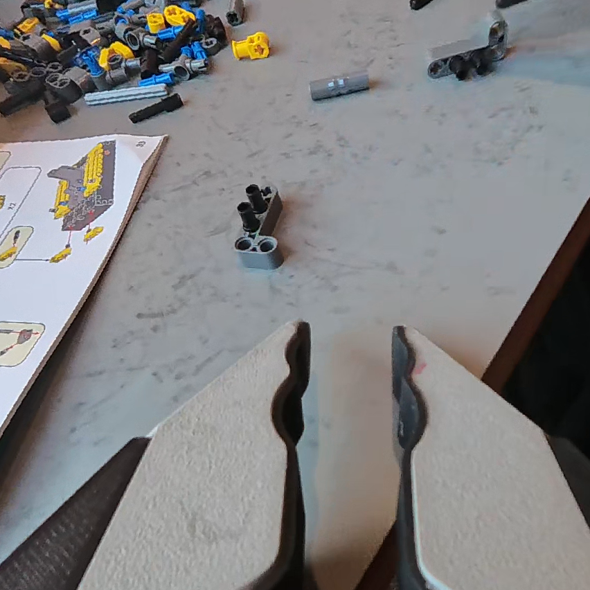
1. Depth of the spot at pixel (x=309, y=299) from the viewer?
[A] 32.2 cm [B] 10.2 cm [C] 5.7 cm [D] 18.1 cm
D
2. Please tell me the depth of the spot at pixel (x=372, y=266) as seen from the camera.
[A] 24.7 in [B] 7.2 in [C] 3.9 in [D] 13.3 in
B
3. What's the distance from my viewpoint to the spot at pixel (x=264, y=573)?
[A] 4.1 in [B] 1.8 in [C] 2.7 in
C
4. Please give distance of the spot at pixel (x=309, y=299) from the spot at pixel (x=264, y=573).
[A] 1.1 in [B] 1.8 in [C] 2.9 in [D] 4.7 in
D
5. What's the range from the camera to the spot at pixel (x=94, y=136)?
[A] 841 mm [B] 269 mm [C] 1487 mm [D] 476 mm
B
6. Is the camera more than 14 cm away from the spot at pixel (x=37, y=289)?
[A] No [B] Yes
B
